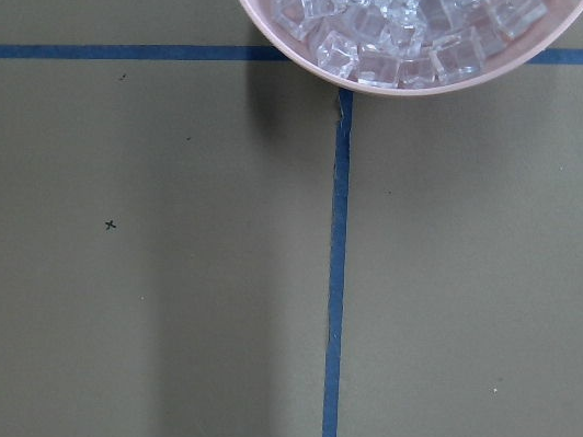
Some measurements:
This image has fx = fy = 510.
Of the two, the spot at pixel 525,390 and the spot at pixel 445,32, the one nearest the camera is the spot at pixel 445,32.
The estimated depth of the spot at pixel 340,353 from the camera is thirty-six centimetres.
From the lens, the spot at pixel 503,186 is about thirty-five centimetres away.
The spot at pixel 244,64 lies at roughly thirty-six centimetres from the camera.
